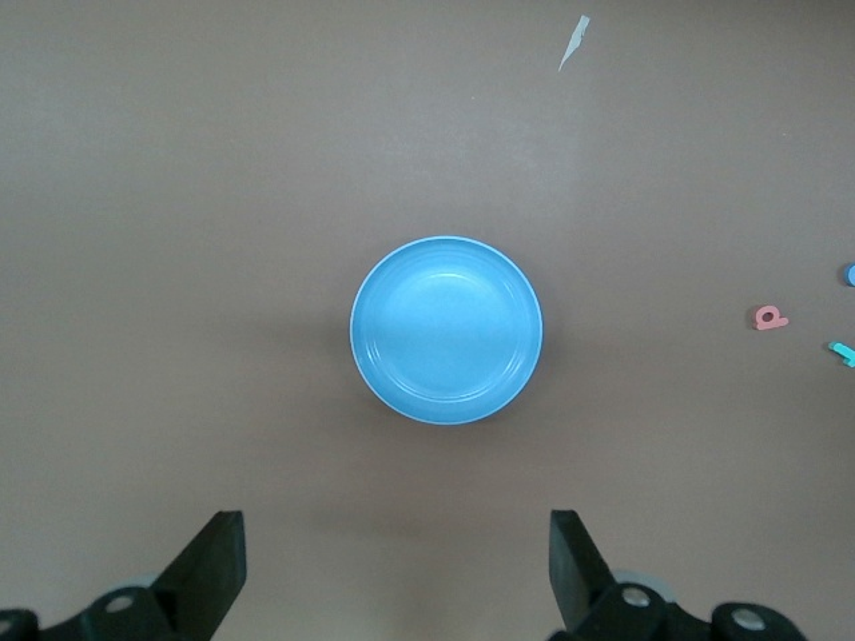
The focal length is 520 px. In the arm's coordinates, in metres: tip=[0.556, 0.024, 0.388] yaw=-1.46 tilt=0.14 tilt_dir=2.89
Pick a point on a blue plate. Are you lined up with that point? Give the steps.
Blue plate: pixel (446, 323)
Where the gripper would land: (439, 305)
Error right in the picture ≈ 0.008 m
Error up in the picture ≈ -0.020 m
Picture right, in the arm's axes = (cos(yaw), sin(yaw)) = (cos(-1.46), sin(-1.46)) = (0.111, -0.994)
Picture up, in the arm's axes = (-sin(yaw), cos(yaw)) = (0.994, 0.111)
Move = error right · picture right + error up · picture up = 0.008 · (0.111, -0.994) + (-0.020) · (0.994, 0.111) = (-0.019, -0.010) m
New position = tip + move = (0.556, 0.024) + (-0.019, -0.010) = (0.537, 0.014) m
Length of the move = √((-0.019)² + (-0.010)²) = 0.021 m
Lined up (within 0.02 m)? 0.021 ≥ 0.02, so no
